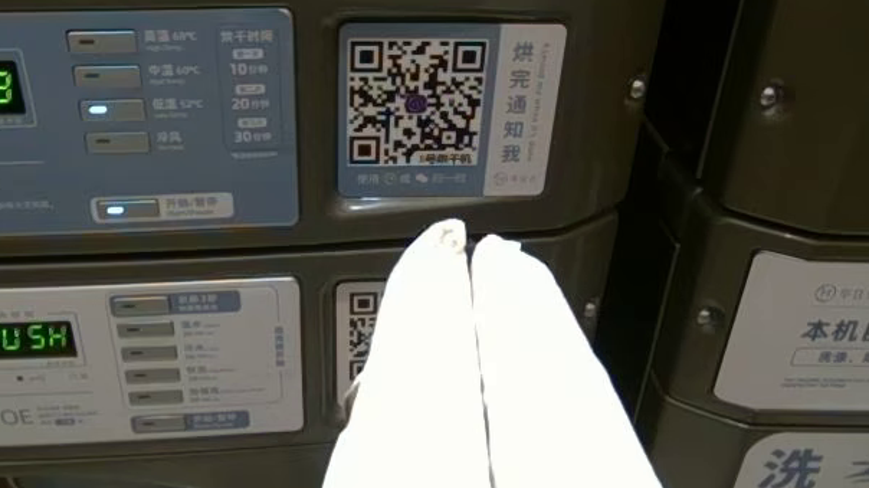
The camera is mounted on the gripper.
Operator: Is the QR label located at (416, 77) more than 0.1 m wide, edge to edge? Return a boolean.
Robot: False
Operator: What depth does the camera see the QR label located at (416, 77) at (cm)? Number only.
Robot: 41.2
